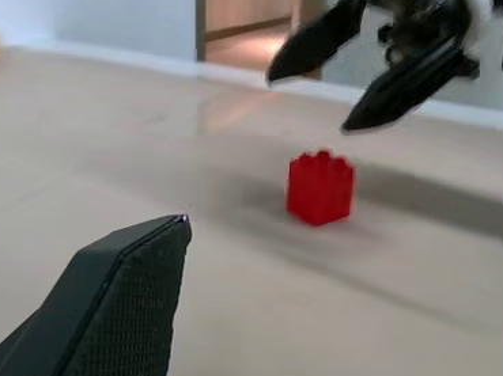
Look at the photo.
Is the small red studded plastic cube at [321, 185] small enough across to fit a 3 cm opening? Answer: no
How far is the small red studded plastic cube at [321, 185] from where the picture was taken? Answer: around 32.7 cm
